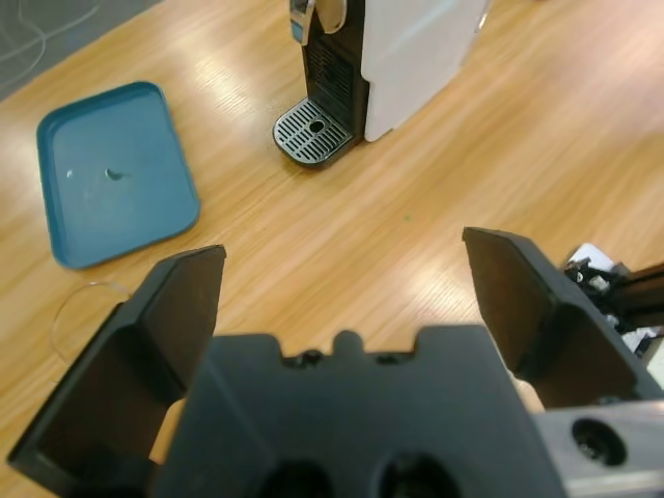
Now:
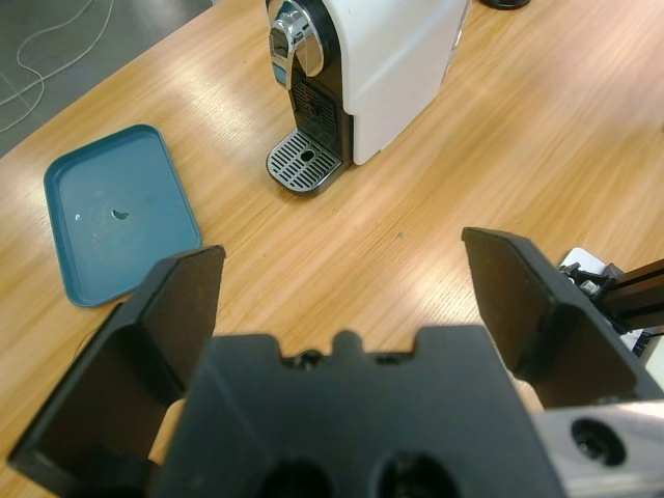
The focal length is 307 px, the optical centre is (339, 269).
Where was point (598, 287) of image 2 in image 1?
[607, 284]
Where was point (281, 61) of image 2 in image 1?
[299, 18]
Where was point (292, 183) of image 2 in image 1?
[298, 153]
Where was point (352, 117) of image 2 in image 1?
[368, 85]
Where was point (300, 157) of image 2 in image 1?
[309, 127]
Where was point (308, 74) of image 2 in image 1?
[327, 31]
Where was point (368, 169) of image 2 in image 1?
[379, 147]
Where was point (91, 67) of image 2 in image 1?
[94, 30]
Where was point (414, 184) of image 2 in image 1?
[425, 167]
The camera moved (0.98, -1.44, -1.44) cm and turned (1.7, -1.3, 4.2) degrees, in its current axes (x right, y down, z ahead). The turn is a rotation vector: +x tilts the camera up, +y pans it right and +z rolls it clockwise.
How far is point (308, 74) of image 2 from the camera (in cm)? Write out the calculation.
Same point in image 1: (327, 31)
Lens distortion: small
With the camera's turn undone = (327, 31) rotated by (-1.7, 1.3, -4.2) degrees = (317, 47)
Parallax in y = 47 - 74 = -27 px
Pixels from centre = 47 - 269 = -222 px
Depth = (focal length * move down - pixels from centre * move ahead) / parallax = (307 * (-1.44) - (-222) * (-1.44)) / (-27) = (-442.08 - 319.68) / (-27) = -761.76 / (-27) = 28.2 cm
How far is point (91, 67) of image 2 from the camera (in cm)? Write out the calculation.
Same point in image 1: (94, 30)
Lens distortion: too large to triangulate
Depth by eye ≈ 152.8 cm
